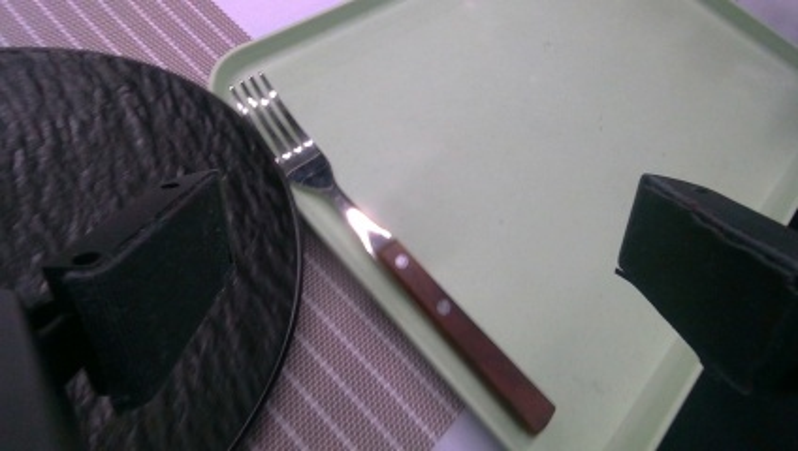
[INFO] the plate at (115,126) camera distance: 7.1 in.
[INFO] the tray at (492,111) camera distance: 9.4 in.
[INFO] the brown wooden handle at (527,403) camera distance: 6.4 in.
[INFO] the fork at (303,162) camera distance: 7.9 in.
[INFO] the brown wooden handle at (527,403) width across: 0.5 in.
